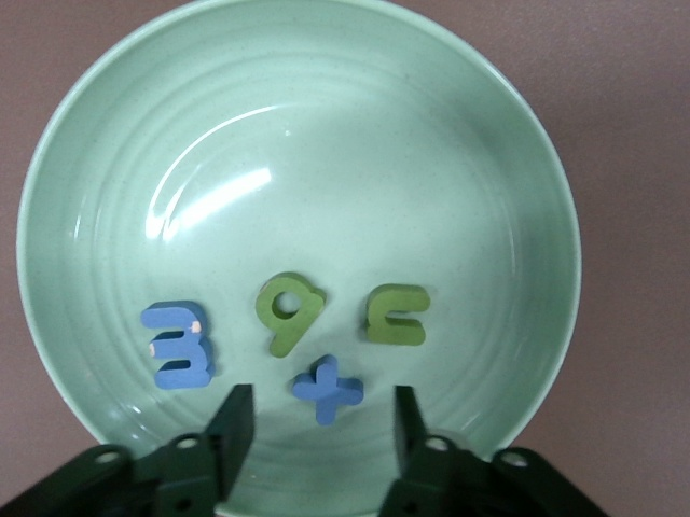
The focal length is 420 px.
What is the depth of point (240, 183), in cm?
16.1
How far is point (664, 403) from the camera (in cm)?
18.5
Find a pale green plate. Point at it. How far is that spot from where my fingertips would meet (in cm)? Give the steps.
Where the fingertips would meet: at (322, 420), depth: about 16.4 cm
Pale green plate: at (331, 142), depth: about 15.7 cm
Forward = object depth - fingertip depth = 15.7 - 16.4 = -0.7 cm
Right of the fingertips: about 0.4 cm
Down from the fingertips: about -10.7 cm
Straight-line distance = sqrt(forward^2 + right^2 + down^2) = sqrt((-0.7)^2 + 0.4^2 + (-10.7)^2) = 10.7 cm
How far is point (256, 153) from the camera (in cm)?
15.8
